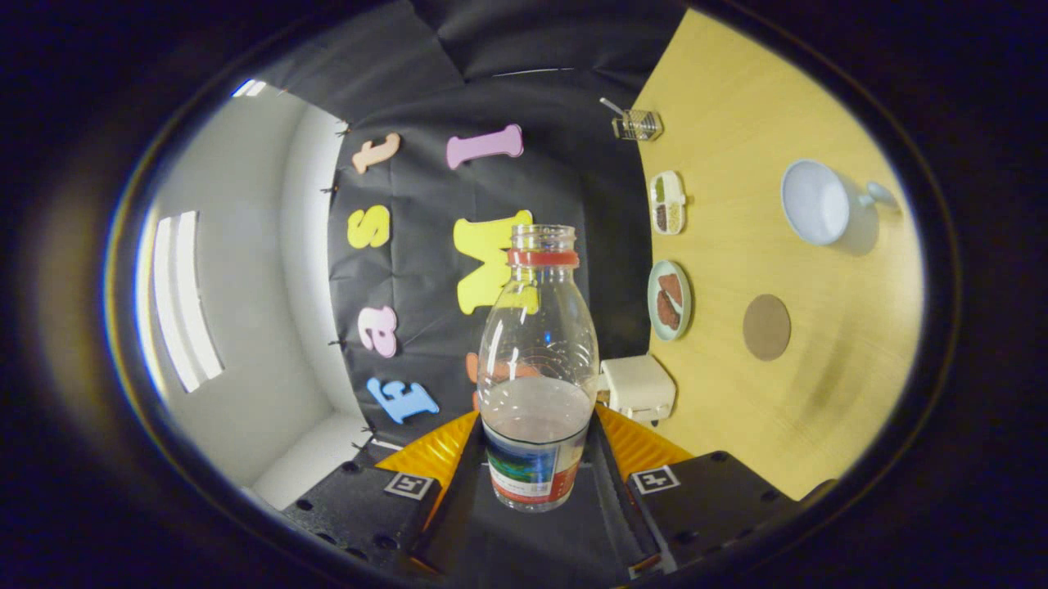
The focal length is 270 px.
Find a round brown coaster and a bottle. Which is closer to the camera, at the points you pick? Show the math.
Round brown coaster: at (762, 317), depth ≈ 26.8 cm
Bottle: at (536, 361), depth ≈ 10.2 cm
Compare the depths: 10.2 < 26.8
Answer: bottle
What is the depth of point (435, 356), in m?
1.022
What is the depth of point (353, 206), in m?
0.935
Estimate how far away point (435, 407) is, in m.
1.070
